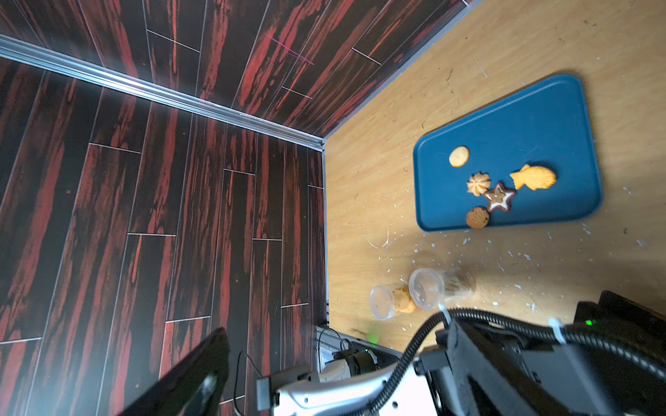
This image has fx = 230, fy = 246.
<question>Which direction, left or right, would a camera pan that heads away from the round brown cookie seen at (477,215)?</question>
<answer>left</answer>
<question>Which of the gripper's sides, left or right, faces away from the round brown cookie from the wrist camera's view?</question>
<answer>left</answer>
